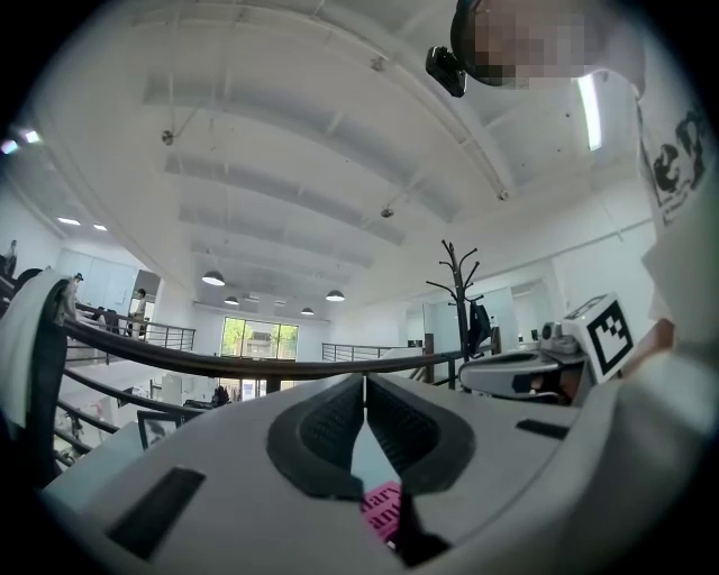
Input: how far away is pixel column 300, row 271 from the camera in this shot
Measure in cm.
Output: The camera is 527.5 cm from pixel column 300, row 271.
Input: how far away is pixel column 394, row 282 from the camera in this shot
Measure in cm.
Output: The camera is 446.1 cm from pixel column 394, row 282.
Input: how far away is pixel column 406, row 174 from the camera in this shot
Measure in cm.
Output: The camera is 244.8 cm from pixel column 406, row 174.
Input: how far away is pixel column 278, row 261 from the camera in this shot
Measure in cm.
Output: The camera is 494.3 cm from pixel column 278, row 261.
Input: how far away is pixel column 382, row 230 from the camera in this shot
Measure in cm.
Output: The camera is 396.9 cm from pixel column 382, row 230.
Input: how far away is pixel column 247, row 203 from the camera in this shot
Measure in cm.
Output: The camera is 297.1 cm from pixel column 247, row 203.
